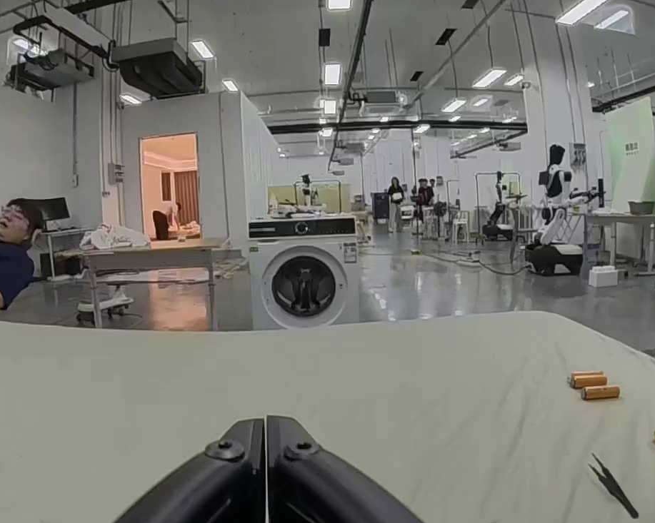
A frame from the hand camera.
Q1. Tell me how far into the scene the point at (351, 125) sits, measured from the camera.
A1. Around 26.8 feet

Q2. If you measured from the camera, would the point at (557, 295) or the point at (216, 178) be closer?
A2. The point at (557, 295)

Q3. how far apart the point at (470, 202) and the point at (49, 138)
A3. Around 27.0 feet

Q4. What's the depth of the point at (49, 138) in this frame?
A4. Around 18.4 feet

